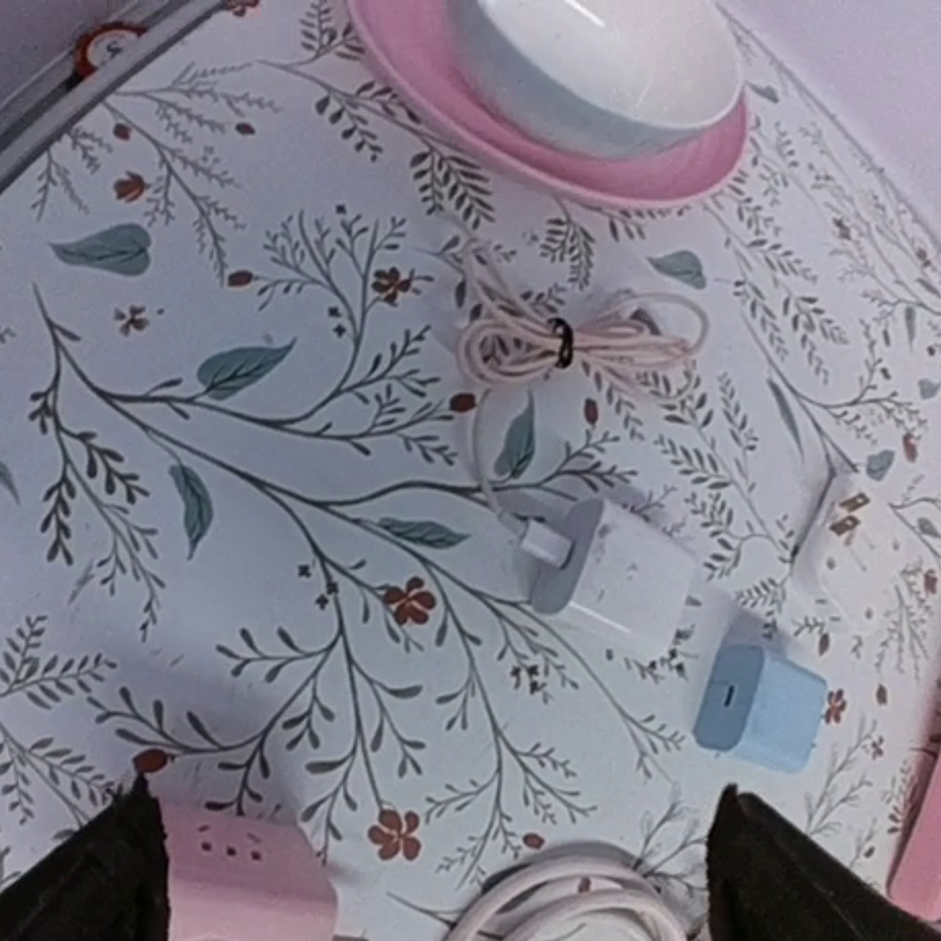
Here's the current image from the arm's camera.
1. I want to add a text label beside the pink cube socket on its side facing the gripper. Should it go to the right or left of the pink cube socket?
right
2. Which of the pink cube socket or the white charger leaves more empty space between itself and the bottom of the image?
the white charger
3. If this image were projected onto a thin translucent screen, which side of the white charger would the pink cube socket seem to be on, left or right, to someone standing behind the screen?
right
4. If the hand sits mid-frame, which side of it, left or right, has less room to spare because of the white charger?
right
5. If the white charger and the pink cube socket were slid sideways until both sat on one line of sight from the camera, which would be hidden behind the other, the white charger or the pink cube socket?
the white charger
